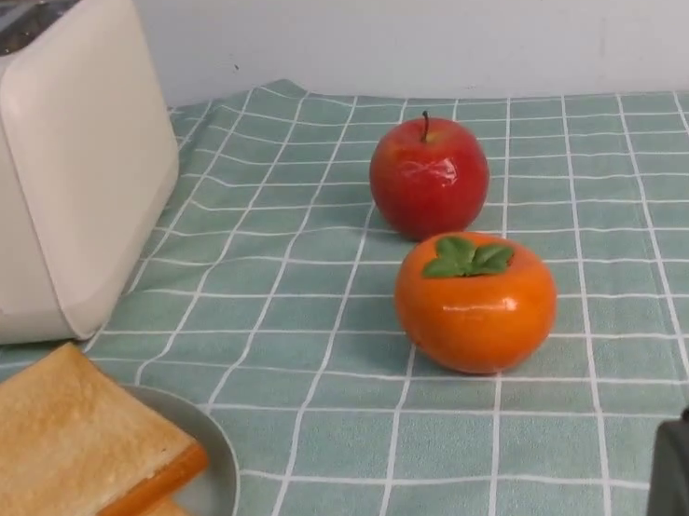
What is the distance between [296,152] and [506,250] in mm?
317

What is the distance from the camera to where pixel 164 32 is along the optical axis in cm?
81.7

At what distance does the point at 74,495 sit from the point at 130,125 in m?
0.273

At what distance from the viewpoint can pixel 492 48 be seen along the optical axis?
2.513ft

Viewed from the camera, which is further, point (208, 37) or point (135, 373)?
point (208, 37)

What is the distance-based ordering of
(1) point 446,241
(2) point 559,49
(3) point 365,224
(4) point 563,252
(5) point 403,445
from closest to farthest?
(5) point 403,445, (1) point 446,241, (4) point 563,252, (3) point 365,224, (2) point 559,49

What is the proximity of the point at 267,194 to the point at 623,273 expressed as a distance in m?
0.279

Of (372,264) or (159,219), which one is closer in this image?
(372,264)

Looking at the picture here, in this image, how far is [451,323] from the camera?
41.2cm

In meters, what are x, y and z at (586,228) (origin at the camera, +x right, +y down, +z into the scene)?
(0.161, -0.020, 0.556)

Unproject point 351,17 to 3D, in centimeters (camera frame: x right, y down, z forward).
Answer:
(0.6, -21.9, 77.6)

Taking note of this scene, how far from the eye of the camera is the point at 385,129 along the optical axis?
73.6 cm

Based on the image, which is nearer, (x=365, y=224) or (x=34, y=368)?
(x=34, y=368)

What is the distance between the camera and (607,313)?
473mm

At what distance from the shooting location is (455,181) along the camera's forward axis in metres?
0.529

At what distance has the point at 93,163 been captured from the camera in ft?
1.613

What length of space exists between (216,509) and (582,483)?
6.32 inches

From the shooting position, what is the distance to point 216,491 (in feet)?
1.254

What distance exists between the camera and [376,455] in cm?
39.5

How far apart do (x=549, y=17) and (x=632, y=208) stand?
9.75 inches

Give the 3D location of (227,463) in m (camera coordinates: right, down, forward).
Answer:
(-0.053, 0.093, 0.384)

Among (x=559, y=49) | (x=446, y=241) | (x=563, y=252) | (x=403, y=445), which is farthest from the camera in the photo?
(x=559, y=49)

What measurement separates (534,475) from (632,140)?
37.7 cm
